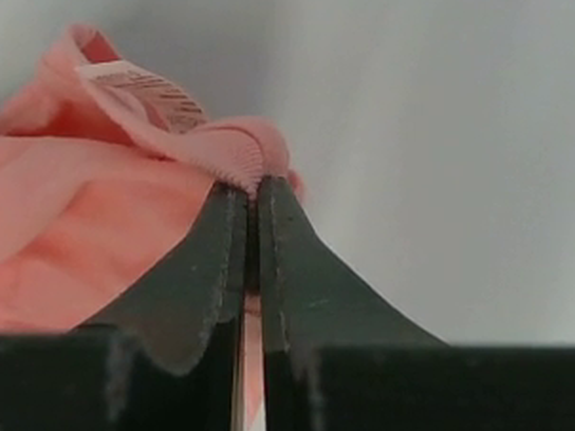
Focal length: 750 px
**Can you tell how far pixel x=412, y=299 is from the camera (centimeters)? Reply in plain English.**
Pixel x=412, y=299 is at a depth of 30.0 cm.

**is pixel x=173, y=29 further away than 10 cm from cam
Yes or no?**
yes

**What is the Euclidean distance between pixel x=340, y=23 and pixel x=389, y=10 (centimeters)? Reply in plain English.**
The Euclidean distance from pixel x=340, y=23 to pixel x=389, y=10 measures 2.0 cm.

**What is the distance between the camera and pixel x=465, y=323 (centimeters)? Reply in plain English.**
The picture puts pixel x=465, y=323 at a depth of 30.5 cm.

